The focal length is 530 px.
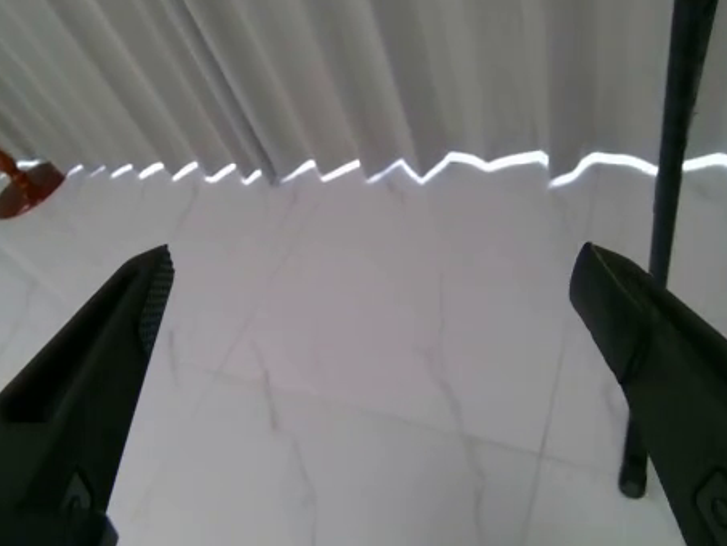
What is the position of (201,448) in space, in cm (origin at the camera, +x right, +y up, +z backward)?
(-38.4, -41.6, -120.0)

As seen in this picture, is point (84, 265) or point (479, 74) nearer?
point (479, 74)

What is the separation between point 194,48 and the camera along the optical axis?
4.825 ft

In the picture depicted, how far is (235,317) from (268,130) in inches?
25.37

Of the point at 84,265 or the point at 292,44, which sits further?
the point at 84,265

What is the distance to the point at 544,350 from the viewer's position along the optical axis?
1.123 m

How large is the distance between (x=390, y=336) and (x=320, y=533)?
46.6 cm

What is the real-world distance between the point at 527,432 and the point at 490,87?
0.845 metres

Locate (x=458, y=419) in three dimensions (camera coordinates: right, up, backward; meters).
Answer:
(0.193, -0.302, -1.076)

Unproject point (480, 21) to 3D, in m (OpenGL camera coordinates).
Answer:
(0.268, 0.578, -1.208)

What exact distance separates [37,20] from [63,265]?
0.860 m

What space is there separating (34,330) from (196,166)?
839mm

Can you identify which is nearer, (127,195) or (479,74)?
(479,74)

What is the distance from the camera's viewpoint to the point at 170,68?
161.6cm

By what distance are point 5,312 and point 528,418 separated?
1.829m

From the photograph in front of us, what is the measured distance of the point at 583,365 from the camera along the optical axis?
1.077 meters

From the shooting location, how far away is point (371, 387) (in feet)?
3.875

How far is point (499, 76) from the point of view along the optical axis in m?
1.305

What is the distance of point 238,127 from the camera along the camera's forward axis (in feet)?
5.463

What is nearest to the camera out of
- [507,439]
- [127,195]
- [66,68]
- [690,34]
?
[690,34]

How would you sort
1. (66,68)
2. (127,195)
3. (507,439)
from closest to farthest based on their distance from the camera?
(507,439) < (66,68) < (127,195)

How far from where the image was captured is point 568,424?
100.8cm

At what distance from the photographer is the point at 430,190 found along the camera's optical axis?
156.9 centimetres
